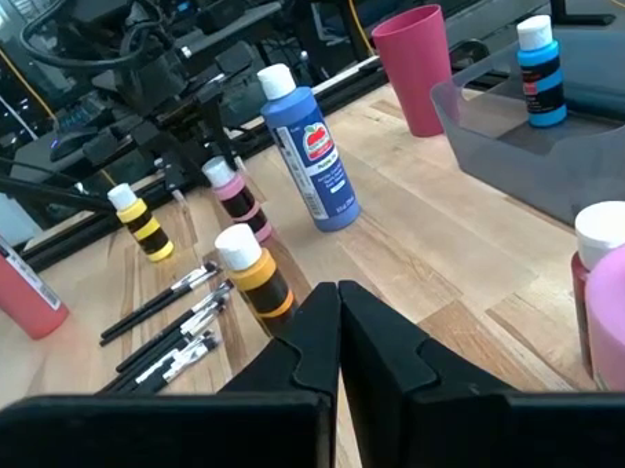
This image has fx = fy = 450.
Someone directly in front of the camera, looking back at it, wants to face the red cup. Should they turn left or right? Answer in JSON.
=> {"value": "left"}
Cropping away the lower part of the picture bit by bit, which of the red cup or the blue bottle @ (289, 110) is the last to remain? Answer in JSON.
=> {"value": "the red cup"}
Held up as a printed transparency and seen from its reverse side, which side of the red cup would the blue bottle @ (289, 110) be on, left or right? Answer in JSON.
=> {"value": "right"}
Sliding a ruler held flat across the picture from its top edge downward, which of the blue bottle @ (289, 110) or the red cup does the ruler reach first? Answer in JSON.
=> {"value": "the red cup"}
